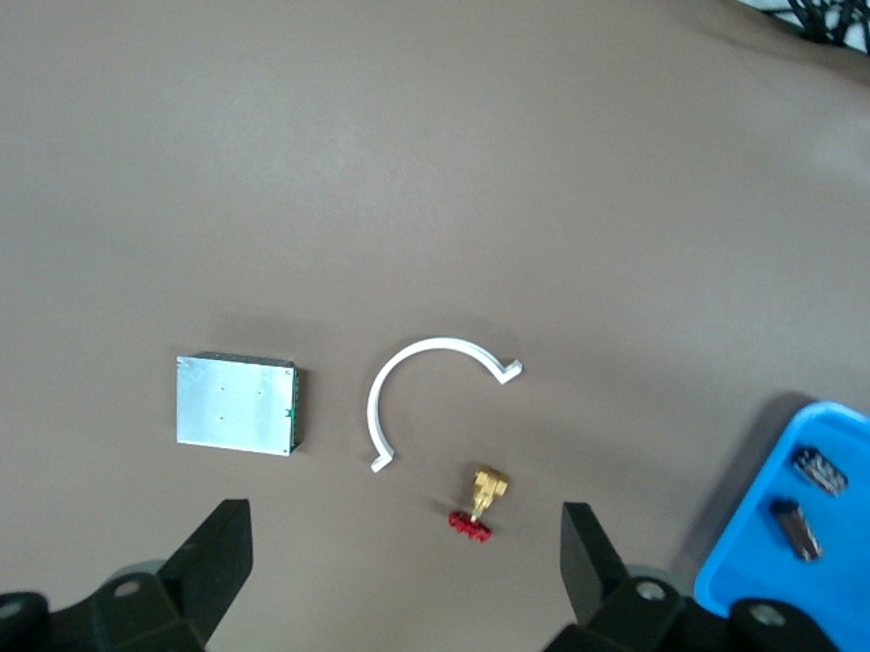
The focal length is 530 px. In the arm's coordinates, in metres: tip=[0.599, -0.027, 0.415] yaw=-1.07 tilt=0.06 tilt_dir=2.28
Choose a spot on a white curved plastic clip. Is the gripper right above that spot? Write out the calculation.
White curved plastic clip: pixel (509, 372)
Where the gripper would land: (454, 349)
Offset right in the picture ≈ 0.057 m
Offset up in the picture ≈ -0.022 m
Picture right, in the arm's axes = (cos(yaw), sin(yaw)) = (cos(-1.07), sin(-1.07)) = (0.480, -0.877)
Picture up, in the arm's axes = (-sin(yaw), cos(yaw)) = (0.877, 0.480)
Move = offset right × picture right + offset up × picture up = 0.057 × (0.480, -0.877) + (-0.022) × (0.877, 0.480) = (0.008, -0.061) m
Target = tip + move = (0.599, -0.027) + (0.008, -0.061) = (0.607, -0.088) m
Distance to move = √(0.008² + (-0.061)²) = 0.062 m
Lined up (within 0.02 m)? 0.062 ≥ 0.02, so no
